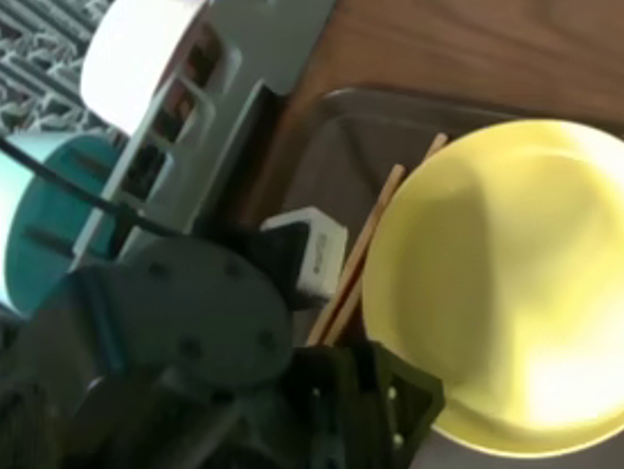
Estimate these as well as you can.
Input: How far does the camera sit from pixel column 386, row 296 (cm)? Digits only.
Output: 43.4
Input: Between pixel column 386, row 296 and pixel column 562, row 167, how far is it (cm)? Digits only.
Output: 12.8
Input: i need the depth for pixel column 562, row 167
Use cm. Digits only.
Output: 41.2
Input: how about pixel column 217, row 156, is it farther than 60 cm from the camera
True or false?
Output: false
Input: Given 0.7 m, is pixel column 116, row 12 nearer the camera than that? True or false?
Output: true
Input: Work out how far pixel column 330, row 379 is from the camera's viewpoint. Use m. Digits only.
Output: 0.306
